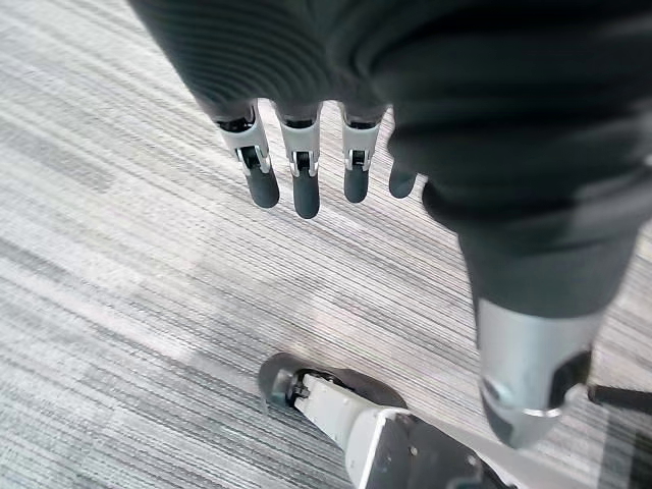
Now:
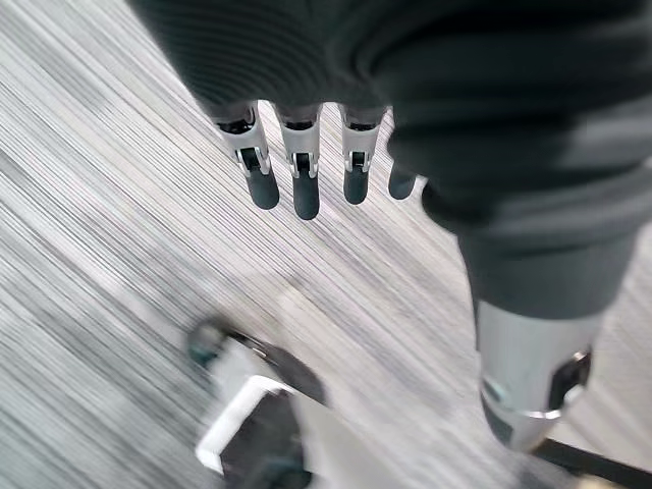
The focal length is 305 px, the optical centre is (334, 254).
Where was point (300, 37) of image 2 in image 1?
on the gripper
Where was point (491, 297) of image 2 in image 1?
on the gripper
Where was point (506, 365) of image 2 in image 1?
on the gripper
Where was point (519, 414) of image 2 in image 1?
on the gripper
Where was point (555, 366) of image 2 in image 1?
on the gripper
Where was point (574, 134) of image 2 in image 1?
on the gripper
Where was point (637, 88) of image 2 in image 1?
on the gripper
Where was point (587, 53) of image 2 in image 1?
on the gripper
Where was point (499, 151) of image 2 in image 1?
on the gripper
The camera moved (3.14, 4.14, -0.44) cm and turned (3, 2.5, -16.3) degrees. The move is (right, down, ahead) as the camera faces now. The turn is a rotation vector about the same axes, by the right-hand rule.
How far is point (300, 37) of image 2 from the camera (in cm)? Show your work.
Match in image 1: it moves with the camera, so can't triangulate
Estimated depth ≈ 6.0 cm
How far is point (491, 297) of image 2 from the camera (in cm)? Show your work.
Match in image 1: it moves with the camera, so can't triangulate
Estimated depth ≈ 6.3 cm
